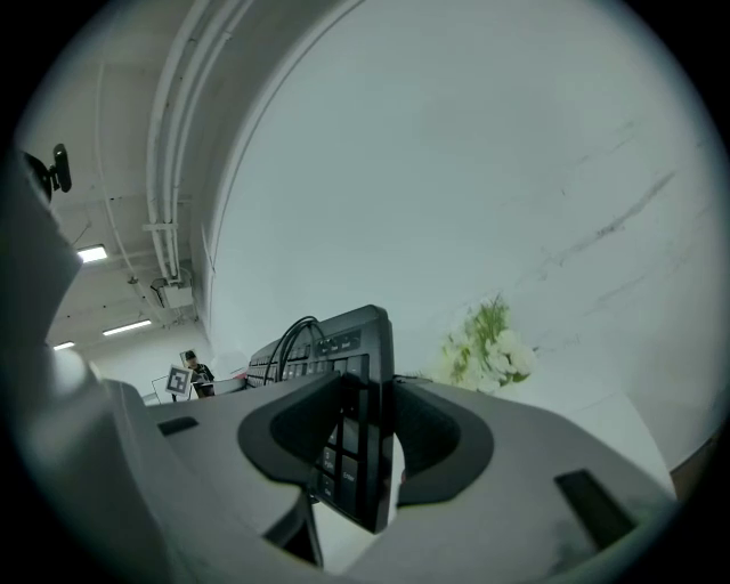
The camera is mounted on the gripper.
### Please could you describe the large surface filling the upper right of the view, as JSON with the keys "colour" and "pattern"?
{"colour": "white", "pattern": "grey marble-like veins"}

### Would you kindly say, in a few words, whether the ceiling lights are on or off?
They are on.

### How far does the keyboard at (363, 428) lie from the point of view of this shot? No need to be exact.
4 inches

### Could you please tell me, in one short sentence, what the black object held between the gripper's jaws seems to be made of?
It seems to be made of plastic.

